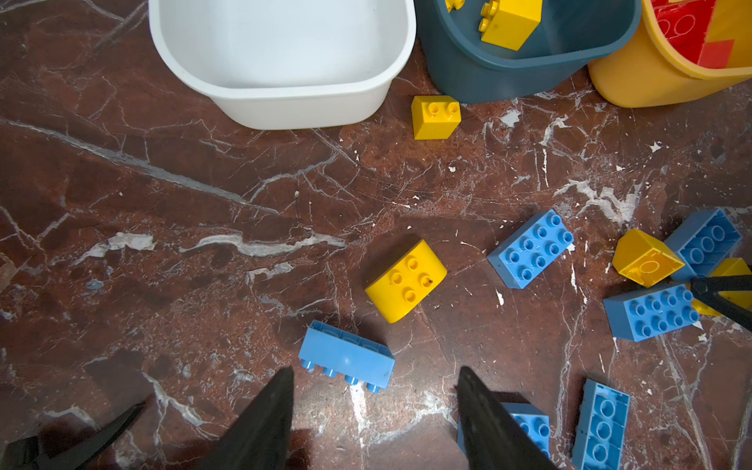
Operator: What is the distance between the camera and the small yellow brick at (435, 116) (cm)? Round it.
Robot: 21 cm
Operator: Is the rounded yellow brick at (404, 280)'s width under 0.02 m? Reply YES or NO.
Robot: NO
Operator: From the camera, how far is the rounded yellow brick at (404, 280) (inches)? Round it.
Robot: 8 in
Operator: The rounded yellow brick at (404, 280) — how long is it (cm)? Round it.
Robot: 6 cm
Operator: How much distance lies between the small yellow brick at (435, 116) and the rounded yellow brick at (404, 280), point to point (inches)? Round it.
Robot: 5 in
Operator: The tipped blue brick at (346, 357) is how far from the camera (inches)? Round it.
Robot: 7 in
